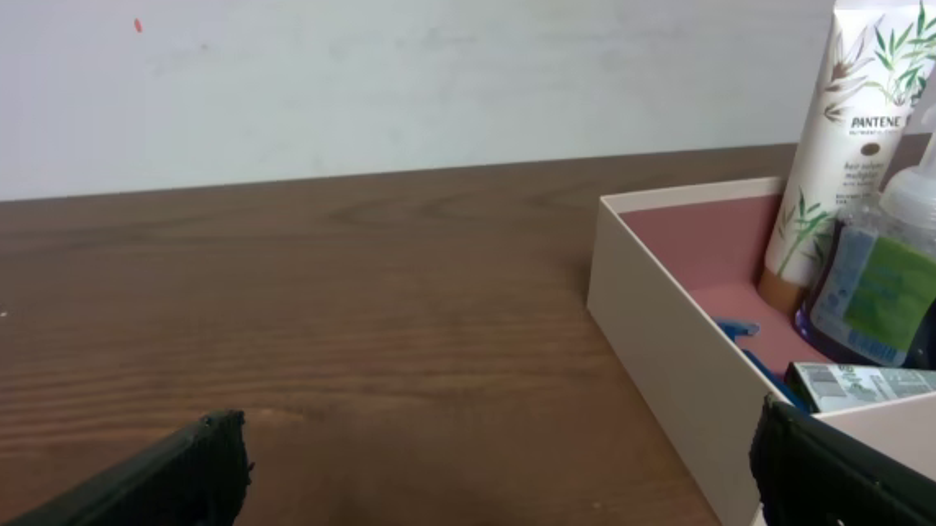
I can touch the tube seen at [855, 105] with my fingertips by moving 21.8 cm to the right, 0.9 cm up and 24.9 cm forward.
